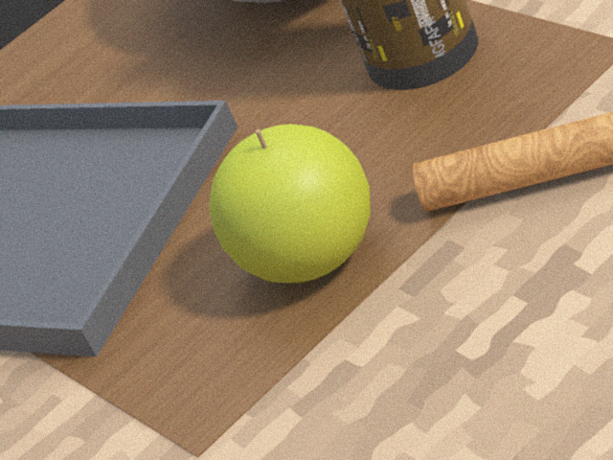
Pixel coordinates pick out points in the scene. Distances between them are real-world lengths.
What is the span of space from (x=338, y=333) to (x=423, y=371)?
0.056m

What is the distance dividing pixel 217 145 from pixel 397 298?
184 millimetres

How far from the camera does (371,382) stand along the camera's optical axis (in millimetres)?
782

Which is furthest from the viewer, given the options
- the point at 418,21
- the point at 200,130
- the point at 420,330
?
the point at 200,130

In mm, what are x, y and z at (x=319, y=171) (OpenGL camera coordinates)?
(6, 28, -808)

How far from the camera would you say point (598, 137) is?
823 millimetres

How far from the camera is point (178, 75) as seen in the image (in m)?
1.039

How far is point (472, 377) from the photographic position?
2.504 feet

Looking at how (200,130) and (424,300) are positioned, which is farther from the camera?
(200,130)

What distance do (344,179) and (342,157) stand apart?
0.013m

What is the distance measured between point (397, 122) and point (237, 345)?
17.1 cm

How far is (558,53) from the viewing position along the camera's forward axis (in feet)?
3.034

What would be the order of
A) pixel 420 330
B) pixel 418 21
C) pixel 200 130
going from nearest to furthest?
1. pixel 420 330
2. pixel 418 21
3. pixel 200 130

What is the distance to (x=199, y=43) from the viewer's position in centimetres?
105.9

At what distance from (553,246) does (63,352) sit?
0.836 feet

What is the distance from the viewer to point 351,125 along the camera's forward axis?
0.939m

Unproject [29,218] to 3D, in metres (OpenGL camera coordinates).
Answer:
(-0.158, 0.007, -0.970)

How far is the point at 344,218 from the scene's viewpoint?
2.665 ft

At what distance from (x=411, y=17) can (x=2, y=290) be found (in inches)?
10.50

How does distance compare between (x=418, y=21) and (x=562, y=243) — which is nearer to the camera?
(x=562, y=243)

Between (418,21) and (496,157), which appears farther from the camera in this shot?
(418,21)

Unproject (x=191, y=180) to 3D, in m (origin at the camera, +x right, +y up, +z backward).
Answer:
(-0.063, 0.027, -0.933)

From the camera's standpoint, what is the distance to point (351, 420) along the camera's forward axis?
2.521 feet
